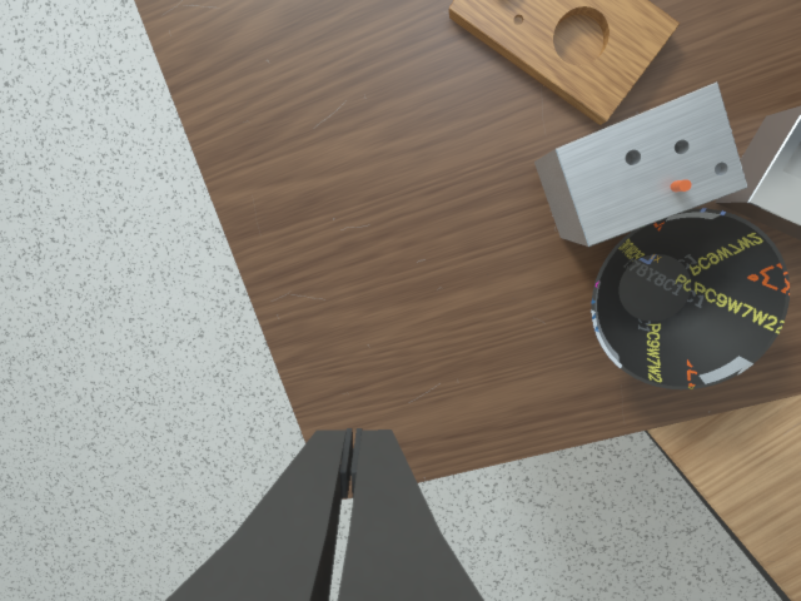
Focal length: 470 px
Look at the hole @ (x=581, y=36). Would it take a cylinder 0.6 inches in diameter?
yes

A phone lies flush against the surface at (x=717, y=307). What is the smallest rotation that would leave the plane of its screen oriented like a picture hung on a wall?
33°

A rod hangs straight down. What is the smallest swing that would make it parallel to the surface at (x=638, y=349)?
31°

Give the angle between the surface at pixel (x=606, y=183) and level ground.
0°

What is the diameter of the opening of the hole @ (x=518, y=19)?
0.2 inches

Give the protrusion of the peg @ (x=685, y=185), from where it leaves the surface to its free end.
0.4 inches

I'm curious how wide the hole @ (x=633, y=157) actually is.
0.3 inches

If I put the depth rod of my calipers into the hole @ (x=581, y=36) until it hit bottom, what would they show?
0.4 inches

